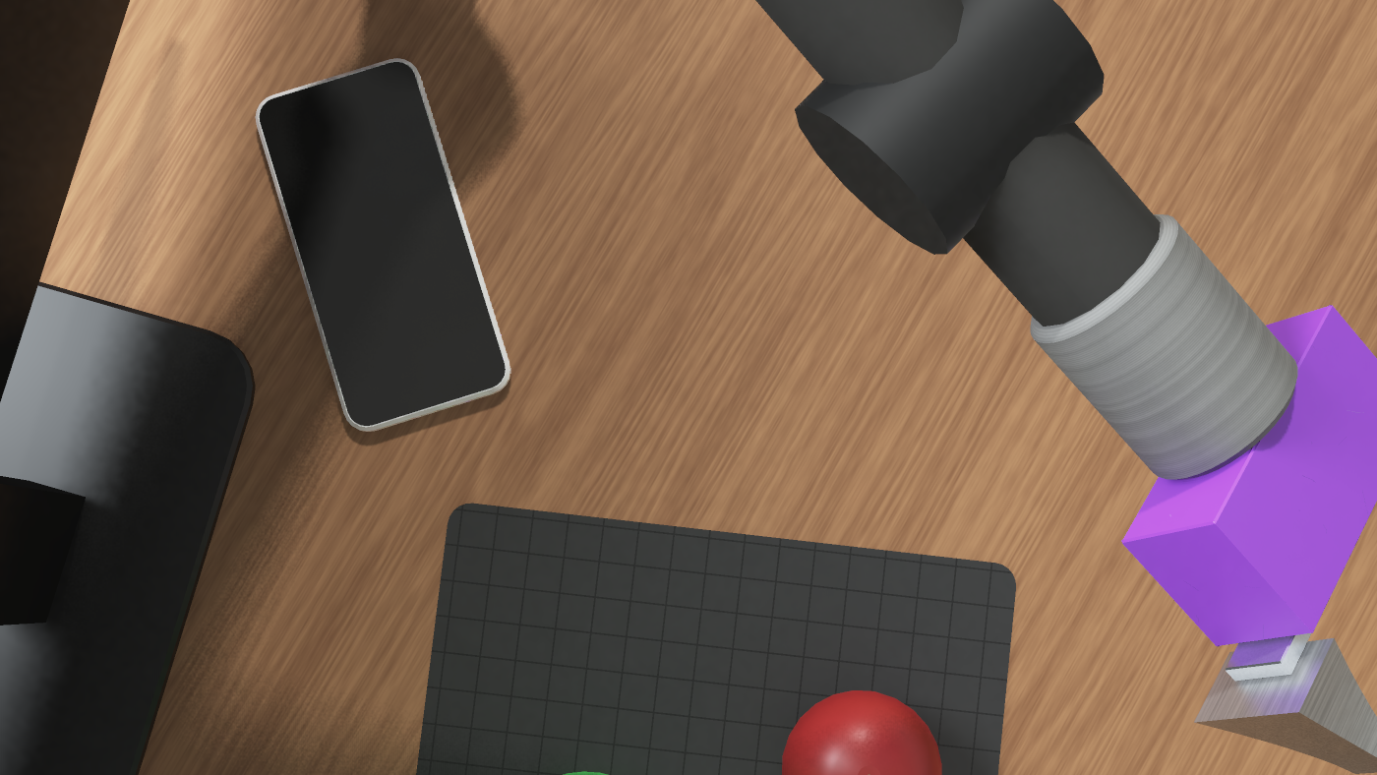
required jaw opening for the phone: 7 cm.
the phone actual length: 15 cm.
